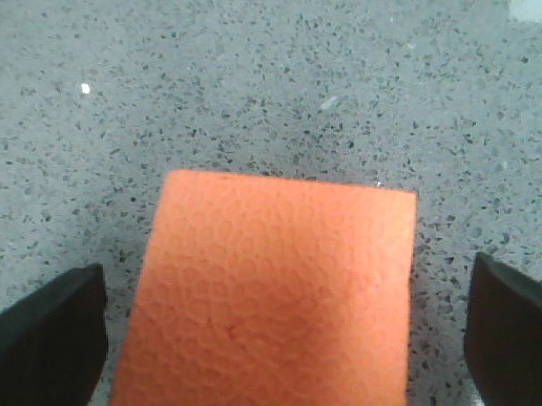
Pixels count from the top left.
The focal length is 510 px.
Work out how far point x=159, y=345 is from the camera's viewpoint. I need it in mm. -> 109 millimetres
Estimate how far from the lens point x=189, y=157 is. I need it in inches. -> 7.6 inches
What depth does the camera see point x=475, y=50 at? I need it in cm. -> 19.2 centimetres
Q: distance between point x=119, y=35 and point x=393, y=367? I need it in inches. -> 6.9 inches
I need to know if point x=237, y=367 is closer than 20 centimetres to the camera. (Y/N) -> Y
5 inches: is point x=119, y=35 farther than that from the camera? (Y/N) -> Y
